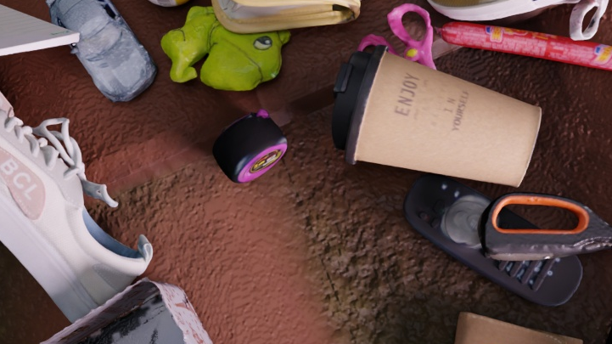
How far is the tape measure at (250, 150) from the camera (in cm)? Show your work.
Opposite edges: (221, 169), (278, 125)
Real span across the view ≈ 5.7 cm
Span in pixels = sqrt((278 - 221)^2 + (169 - 125)^2) = 72 px
Focal length ≈ 780 px
Depth = focal length * real span / span in pixels = 780 * 5.7 / 72 = 61.8 cm
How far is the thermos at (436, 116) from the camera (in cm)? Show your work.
Opposite edges: (334, 98), (540, 127)
Real span across the view ≈ 15.3 cm
Span in pixels = sqrt((540 - 334)^2 + (127 - 98)^2) = 208 px
Depth = focal length * real span / span in pixels = 780 * 15.3 / 208 = 57.4 cm
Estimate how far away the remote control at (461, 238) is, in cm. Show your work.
Opposite edges: (410, 189), (575, 293)
Real span across the view ≈ 14.5 cm
Span in pixels = sqrt((575 - 410)^2 + (293 - 189)^2) = 195 px
Depth = focal length * real span / span in pixels = 780 * 14.5 / 195 = 58.0 cm
